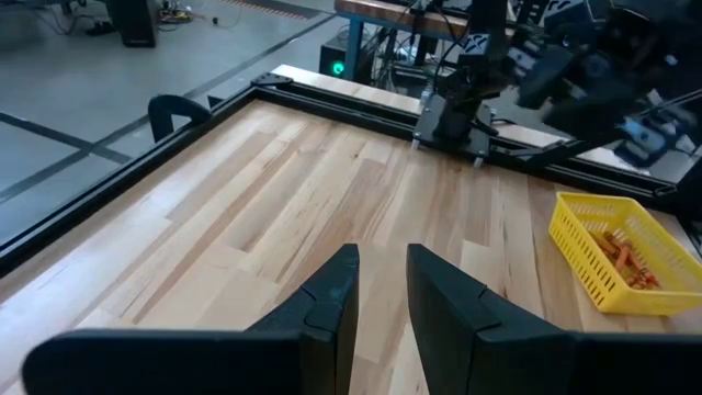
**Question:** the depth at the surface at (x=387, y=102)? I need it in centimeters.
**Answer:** 71.3 centimeters.

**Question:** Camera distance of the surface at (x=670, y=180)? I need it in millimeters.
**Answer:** 555 millimeters.

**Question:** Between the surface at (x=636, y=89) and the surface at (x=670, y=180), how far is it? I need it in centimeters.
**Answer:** 36.3 centimeters.

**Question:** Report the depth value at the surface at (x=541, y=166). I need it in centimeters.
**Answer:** 57.1 centimeters.

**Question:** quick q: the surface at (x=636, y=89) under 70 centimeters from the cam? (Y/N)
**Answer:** Y.

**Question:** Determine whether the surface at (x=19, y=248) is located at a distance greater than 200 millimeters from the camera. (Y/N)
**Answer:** Y.

